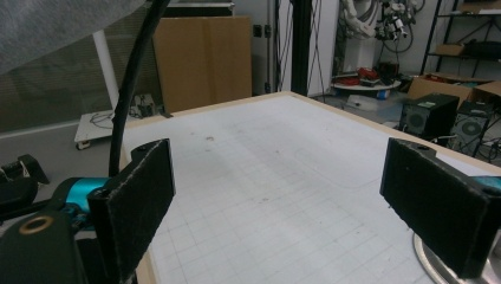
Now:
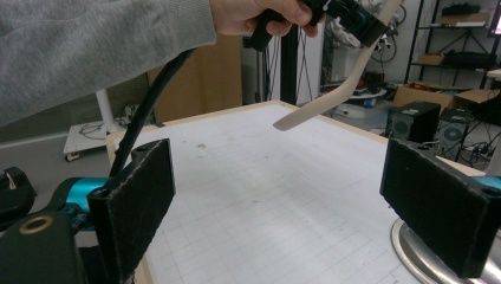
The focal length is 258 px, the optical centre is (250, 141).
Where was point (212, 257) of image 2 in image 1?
[219, 259]
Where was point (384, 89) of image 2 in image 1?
[398, 80]
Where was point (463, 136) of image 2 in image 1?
[483, 131]
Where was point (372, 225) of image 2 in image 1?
[392, 229]
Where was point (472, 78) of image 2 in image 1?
[493, 70]
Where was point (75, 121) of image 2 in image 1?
[86, 110]
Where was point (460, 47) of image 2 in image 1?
[482, 37]
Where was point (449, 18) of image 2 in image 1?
[472, 5]
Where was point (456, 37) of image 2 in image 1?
[478, 25]
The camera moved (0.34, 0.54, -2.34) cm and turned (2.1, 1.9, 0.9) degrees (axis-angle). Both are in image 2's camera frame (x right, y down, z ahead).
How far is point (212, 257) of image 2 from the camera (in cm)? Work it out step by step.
Match in image 1: (219, 259)
Lens distortion: small
Corrected for the turn = (219, 259) rotated by (-2.1, -1.9, -0.9) degrees = (212, 272)
Disparity in y = 272 - 257 = 15 px
Pixels from centre = 272 - 141 = 131 px
Depth = (focal length * move down - pixels from centre * move ahead) / disparity = (258 * 0.54 - 131 * (-2.34)) / 15 = (139.32 - (-306.54)) / 15 = 445.86 / 15 = 29.7 cm
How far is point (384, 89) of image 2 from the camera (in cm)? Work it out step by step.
Match in image 1: (398, 80)
Lens distortion: small
Corrected for the turn = (398, 80) rotated by (-2.1, -1.9, -0.9) degrees = (385, 89)
Disparity in x = 385 - 384 = 1 px, too small to triangulate
Depth by eye: about 314.7 cm
